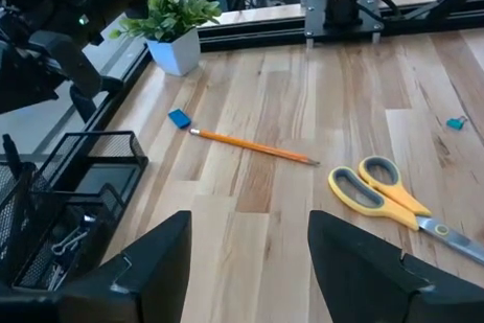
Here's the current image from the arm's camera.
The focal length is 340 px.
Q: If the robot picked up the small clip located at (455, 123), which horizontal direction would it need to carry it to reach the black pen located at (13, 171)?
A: left
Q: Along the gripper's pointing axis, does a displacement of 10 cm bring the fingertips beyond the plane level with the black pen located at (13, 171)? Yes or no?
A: no
